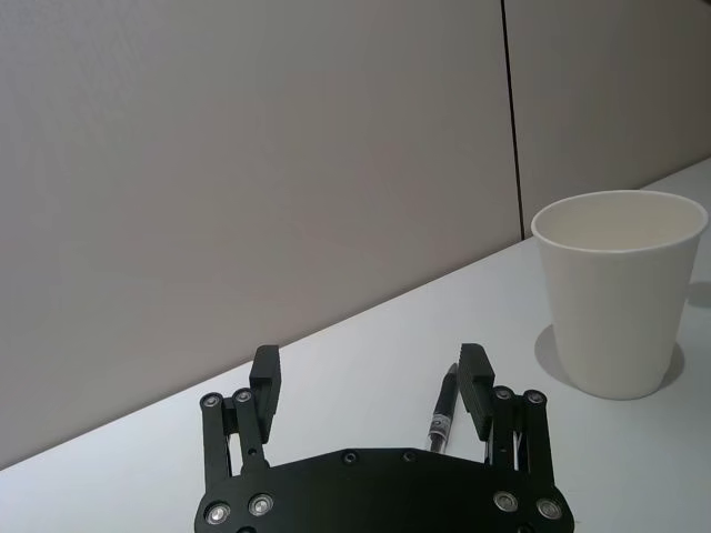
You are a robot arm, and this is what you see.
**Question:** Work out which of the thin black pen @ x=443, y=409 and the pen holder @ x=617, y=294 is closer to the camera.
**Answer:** pen holder

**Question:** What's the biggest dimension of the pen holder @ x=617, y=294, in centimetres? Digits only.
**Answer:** 12.9

